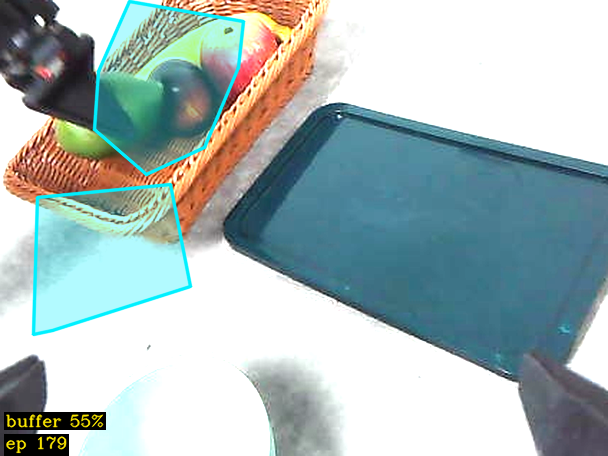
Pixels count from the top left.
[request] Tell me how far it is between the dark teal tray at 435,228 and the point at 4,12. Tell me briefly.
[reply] The distance is about 31.0 cm.
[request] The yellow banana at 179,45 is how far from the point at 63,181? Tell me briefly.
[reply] My estimate is 16.6 cm.
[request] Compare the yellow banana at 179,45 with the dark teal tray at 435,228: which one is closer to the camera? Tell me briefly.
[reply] The closer one is the dark teal tray.
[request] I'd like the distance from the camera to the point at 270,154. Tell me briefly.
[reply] 55.4 cm.
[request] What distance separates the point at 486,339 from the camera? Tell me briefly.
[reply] Depth: 39.0 cm.
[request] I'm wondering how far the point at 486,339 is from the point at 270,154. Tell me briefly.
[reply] Best guess: 25.0 cm.
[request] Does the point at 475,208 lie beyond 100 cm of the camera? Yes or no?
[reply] No
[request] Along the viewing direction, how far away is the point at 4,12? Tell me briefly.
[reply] Roughly 39.1 cm from the viewpoint.
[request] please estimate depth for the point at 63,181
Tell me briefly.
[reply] Its depth is about 58.0 cm.
